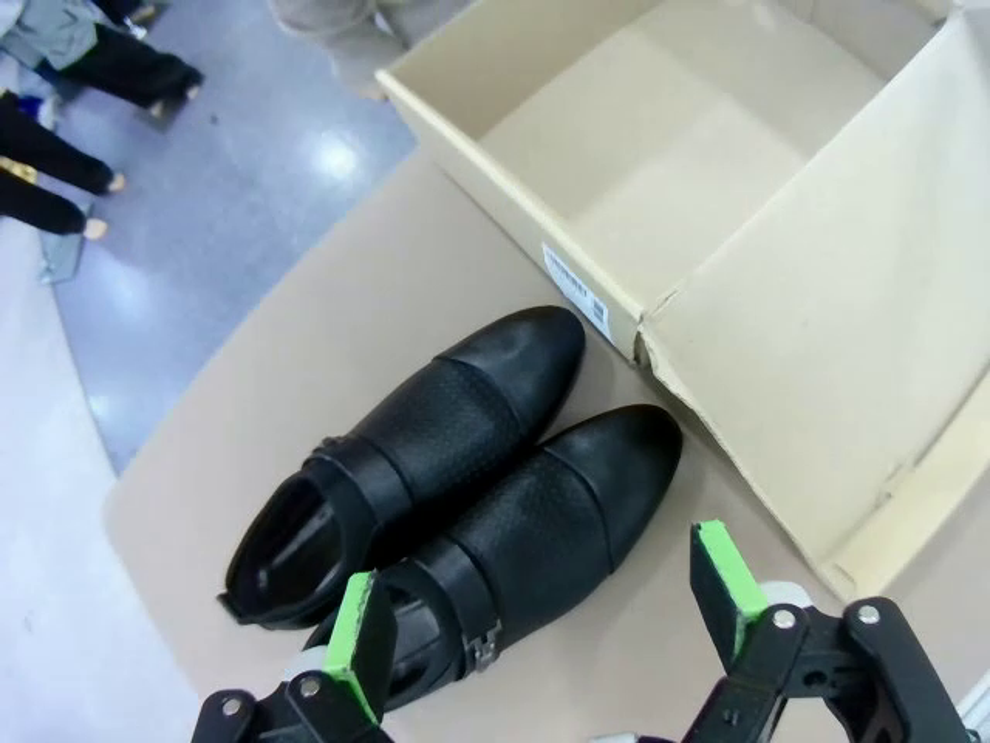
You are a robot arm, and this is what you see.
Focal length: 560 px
Find the true width of the shoes.
A. 0.073 meters
B. 0.152 meters
A. 0.073 meters
What's the range from the camera to the shoes?
A. 0.306 meters
B. 1.425 meters
C. 0.142 meters
D. 0.660 meters
A. 0.306 meters
